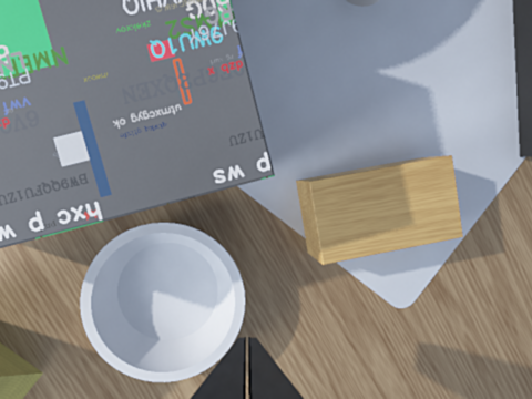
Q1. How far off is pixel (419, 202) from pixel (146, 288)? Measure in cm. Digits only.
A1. 15

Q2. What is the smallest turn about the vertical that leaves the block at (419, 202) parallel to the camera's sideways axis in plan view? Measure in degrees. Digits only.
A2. 10

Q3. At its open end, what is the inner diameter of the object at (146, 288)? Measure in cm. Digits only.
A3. 7

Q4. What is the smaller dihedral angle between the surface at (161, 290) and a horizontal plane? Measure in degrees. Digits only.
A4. 0

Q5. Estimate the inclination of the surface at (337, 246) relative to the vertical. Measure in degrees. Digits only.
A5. 90

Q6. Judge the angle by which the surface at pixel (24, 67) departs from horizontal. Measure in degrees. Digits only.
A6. 0

